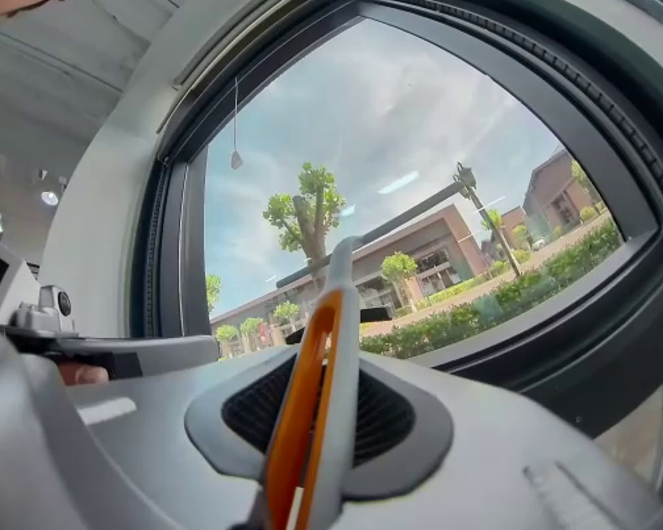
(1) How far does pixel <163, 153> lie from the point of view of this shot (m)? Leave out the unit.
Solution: 0.510
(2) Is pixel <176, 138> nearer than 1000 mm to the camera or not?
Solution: yes
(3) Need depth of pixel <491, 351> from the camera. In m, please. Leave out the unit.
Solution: 0.114
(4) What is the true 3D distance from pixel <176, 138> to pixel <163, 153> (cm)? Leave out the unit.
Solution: 8.7
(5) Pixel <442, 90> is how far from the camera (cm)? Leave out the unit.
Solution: 21.8
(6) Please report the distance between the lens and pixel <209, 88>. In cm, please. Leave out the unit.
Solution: 39.7
